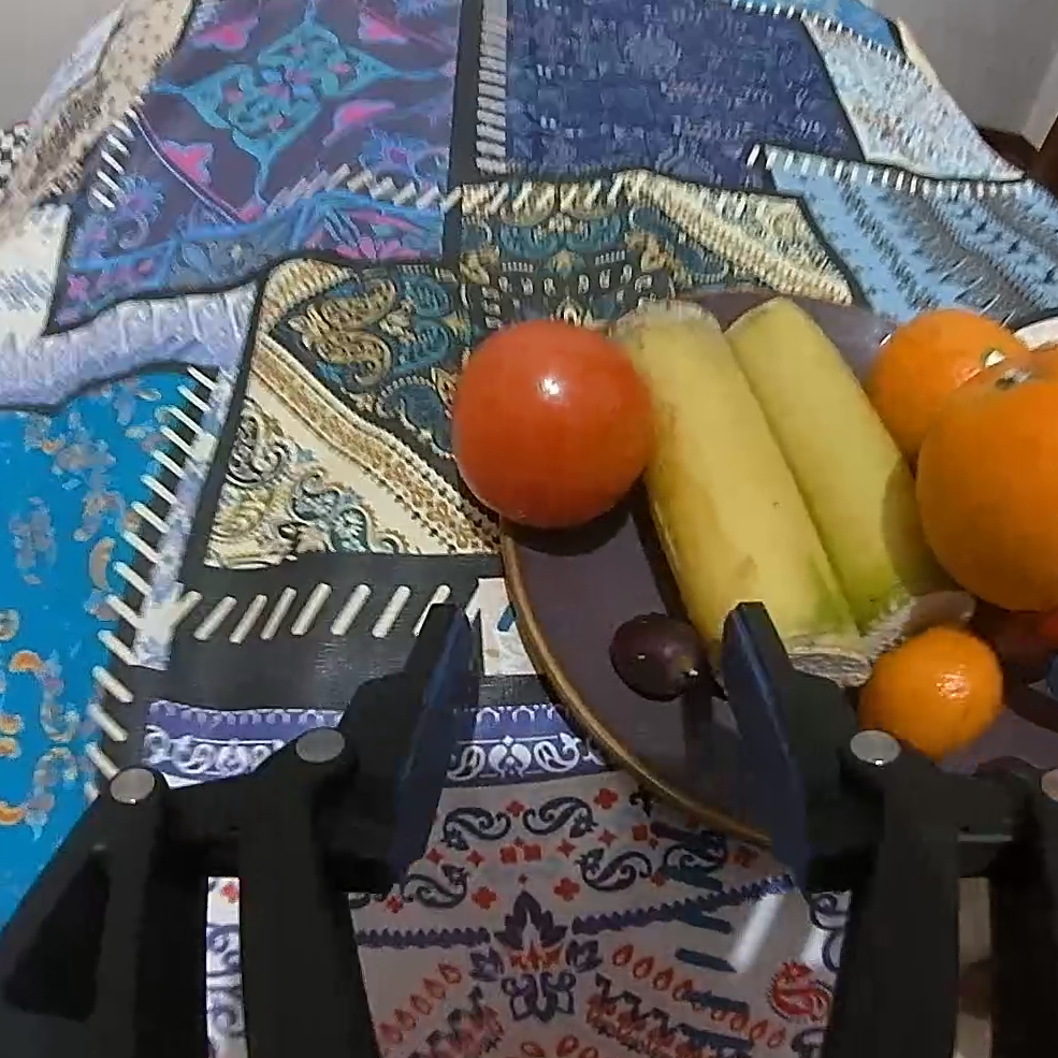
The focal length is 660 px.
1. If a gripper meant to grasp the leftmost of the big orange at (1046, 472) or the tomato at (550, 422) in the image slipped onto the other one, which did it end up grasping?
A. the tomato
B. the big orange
B
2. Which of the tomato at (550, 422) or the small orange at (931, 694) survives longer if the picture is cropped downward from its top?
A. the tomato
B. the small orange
B
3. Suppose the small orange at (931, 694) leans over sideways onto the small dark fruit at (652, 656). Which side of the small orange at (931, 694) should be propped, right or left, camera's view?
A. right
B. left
B
